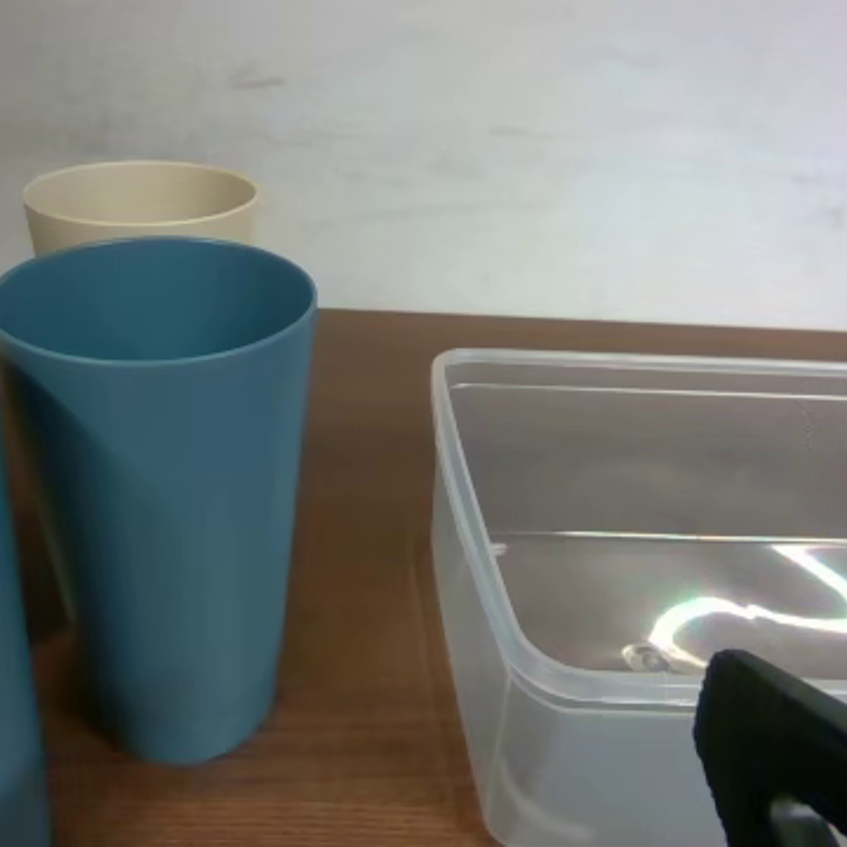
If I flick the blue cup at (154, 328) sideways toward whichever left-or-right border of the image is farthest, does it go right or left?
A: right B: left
A
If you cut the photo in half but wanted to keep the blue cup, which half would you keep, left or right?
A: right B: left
B
